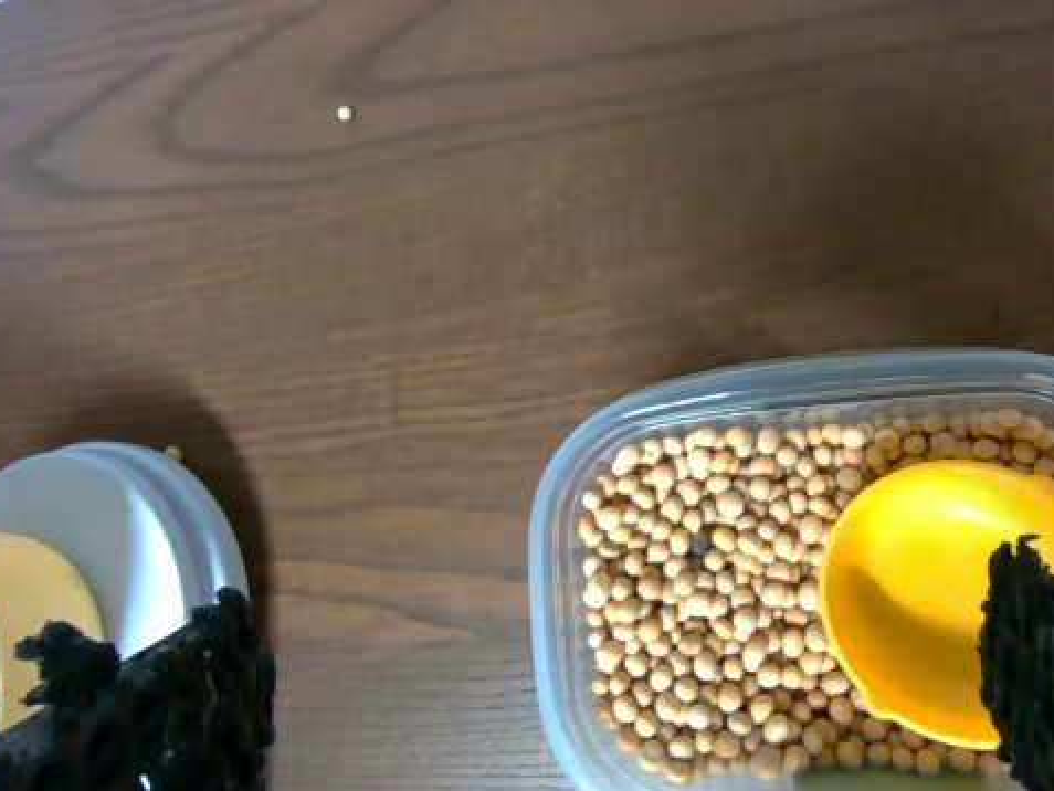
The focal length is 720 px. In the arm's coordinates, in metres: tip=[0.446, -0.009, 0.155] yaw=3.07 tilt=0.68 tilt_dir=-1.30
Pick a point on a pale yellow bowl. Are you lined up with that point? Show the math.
Pale yellow bowl: at (32, 584)
Spot straight below the gripper: (709, 598)
Error right in the image ~ -0.231 m
Error up in the image ~ 0.001 m
Image right, in the arm's axes = (cos(yaw), sin(yaw)) = (cos(3.07), sin(3.07)) = (-0.997, 0.072)
Image up, in the arm's axes = (-sin(yaw), cos(yaw)) = (-0.072, -0.997)
Move = error right * image right + error up * image up = -0.231 * (-0.997, 0.072) + 0.001 * (-0.072, -0.997) = (0.230, -0.018) m
Goal = tip + move = (0.446, -0.009) + (0.230, -0.018) = (0.676, -0.027) m
Distance to move = sqrt(0.230**2 + (-0.018)**2) = 0.231 m
Lined up (within 0.02 m)? 0.231 >= 0.02, so no
